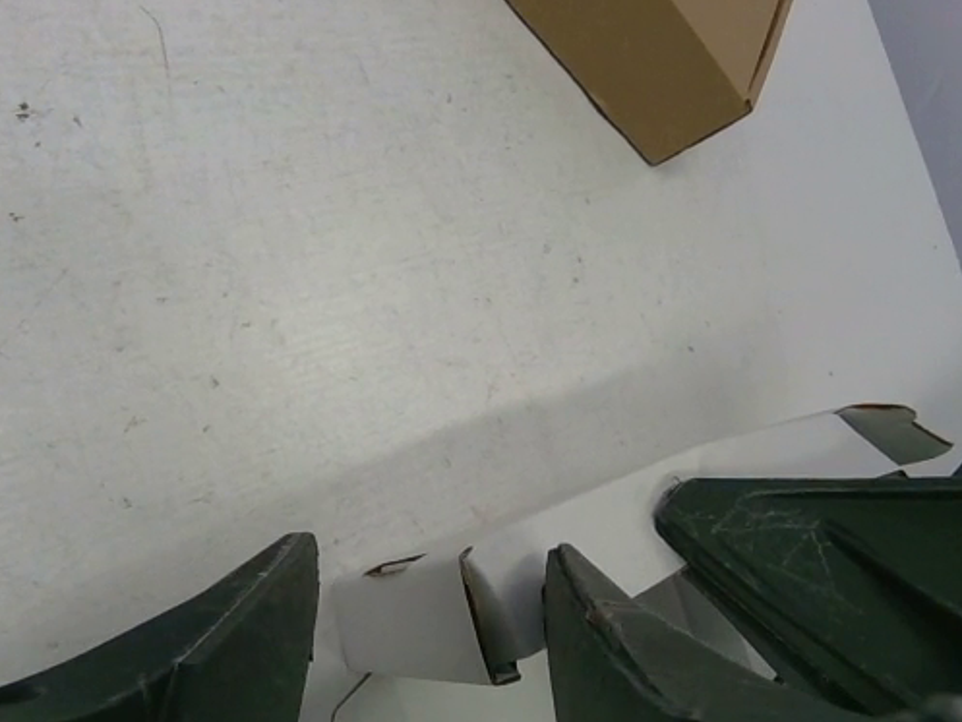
Direction check: does moving the brown cardboard box at (670, 64) to the paper box at (450, 610) mean going left or right in the image?
Options: left | right
left
Take the brown cardboard box at (670, 64) as the reference point: in the frame, is the paper box at (450, 610) up or down from it?
Options: up | down
down
Does the paper box at (450, 610) have to move farther from or closer to the camera to get to the brown cardboard box at (670, 64)?
Options: closer | farther
farther
